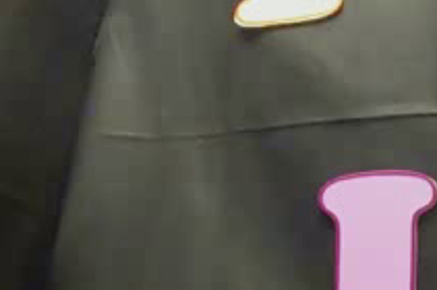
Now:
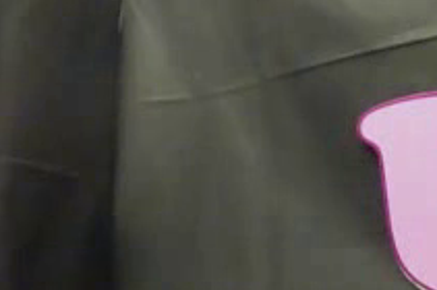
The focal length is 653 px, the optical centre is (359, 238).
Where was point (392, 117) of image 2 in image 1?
[356, 190]
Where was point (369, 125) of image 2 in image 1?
[331, 195]
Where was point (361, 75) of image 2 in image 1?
[331, 142]
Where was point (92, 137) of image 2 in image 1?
[47, 162]
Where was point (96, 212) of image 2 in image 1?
[37, 239]
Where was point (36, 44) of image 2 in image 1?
[10, 57]
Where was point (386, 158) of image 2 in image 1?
[343, 231]
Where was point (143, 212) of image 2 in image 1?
[85, 246]
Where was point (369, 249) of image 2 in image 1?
out of view
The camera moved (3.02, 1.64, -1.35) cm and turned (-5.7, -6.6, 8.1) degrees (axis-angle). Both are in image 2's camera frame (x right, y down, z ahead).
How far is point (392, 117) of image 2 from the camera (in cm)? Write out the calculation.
Match in image 1: (356, 190)
Lens distortion: too large to triangulate
Depth ≈ 79.4 cm
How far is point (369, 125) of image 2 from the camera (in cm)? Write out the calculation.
Match in image 1: (331, 195)
Lens distortion: too large to triangulate
Depth ≈ 80.6 cm
